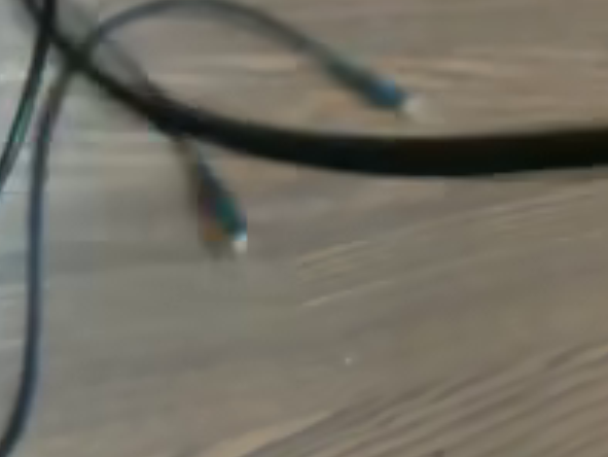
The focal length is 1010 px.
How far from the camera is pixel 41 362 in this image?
382 mm

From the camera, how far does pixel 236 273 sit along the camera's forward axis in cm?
43.8

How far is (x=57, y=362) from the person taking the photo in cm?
38.6

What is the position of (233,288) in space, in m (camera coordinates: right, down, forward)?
(-0.032, 0.026, 0.436)

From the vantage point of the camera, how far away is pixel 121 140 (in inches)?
16.01

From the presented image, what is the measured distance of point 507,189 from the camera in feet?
1.781

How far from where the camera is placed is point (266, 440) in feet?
1.457

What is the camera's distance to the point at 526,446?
54.2cm

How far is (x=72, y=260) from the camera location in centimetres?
39.2

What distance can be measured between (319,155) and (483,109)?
112mm

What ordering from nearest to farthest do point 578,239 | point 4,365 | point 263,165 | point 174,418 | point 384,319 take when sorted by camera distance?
1. point 4,365
2. point 174,418
3. point 263,165
4. point 384,319
5. point 578,239

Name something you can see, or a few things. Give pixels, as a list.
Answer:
- cables (44,13)

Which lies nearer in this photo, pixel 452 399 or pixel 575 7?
pixel 452 399

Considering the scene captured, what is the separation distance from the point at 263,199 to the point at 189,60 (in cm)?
7.0

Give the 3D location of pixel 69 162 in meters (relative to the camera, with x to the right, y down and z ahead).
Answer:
(-0.094, -0.026, 0.393)

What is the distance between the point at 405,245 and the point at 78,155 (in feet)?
0.581

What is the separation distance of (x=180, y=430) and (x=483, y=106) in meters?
0.237

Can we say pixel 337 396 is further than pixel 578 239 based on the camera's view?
No
